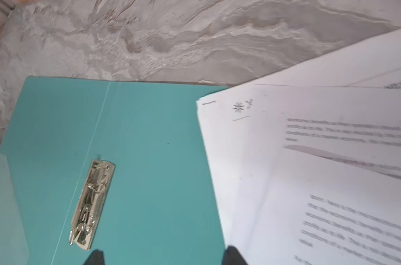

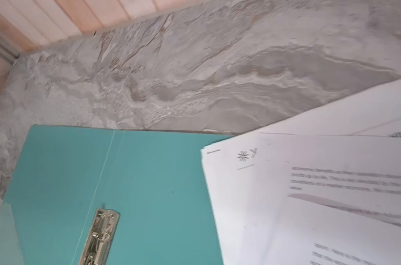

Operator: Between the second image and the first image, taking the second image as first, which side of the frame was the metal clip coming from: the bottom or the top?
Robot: the bottom
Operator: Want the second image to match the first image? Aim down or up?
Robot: down
